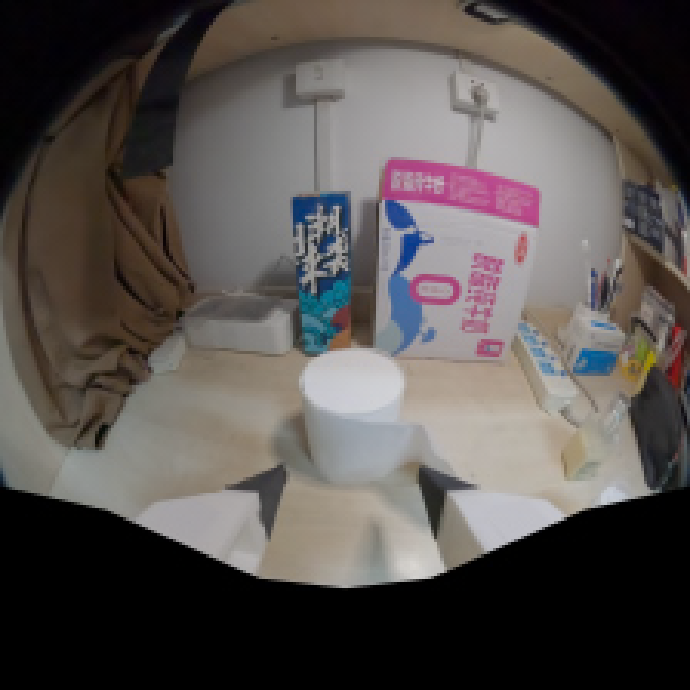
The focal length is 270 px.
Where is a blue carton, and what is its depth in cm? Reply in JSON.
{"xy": [321, 272], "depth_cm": 33.5}
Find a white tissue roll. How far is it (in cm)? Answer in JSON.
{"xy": [352, 411], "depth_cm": 18.0}
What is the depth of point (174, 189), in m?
0.43
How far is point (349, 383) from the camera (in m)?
0.20
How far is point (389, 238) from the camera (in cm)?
30.8
